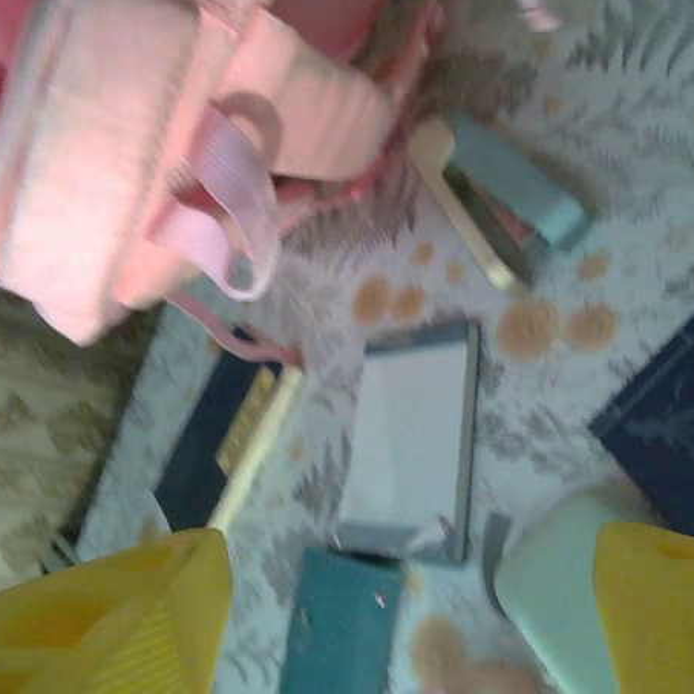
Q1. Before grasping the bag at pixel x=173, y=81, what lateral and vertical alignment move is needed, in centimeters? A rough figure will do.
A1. 8 cm left, 6 cm up

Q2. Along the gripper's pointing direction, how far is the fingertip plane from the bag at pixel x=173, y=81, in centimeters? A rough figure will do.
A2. 16 cm

